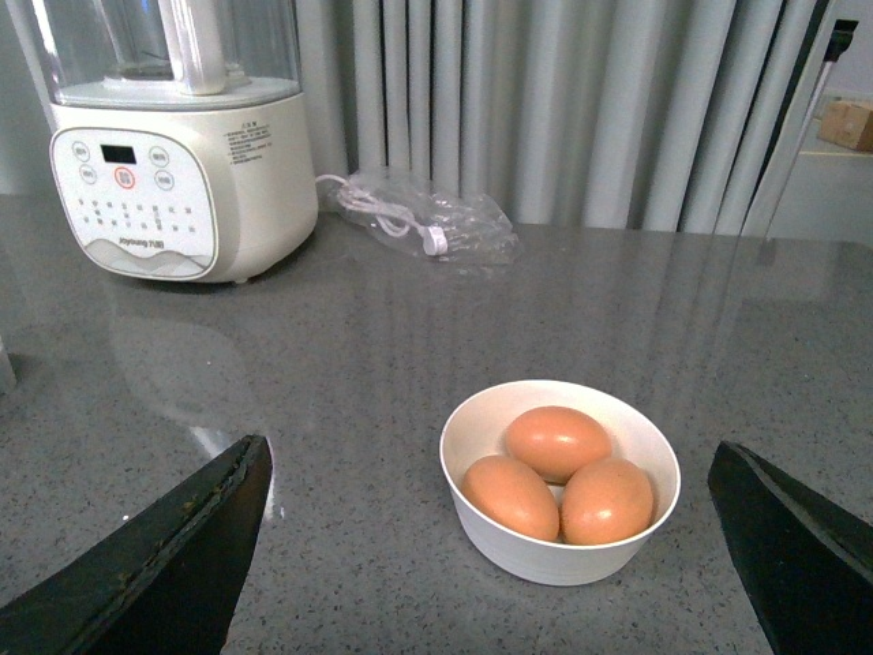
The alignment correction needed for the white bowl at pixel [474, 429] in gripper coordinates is 1.2 cm right and 12.9 cm down.
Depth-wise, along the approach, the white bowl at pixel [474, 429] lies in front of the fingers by 16.1 cm.
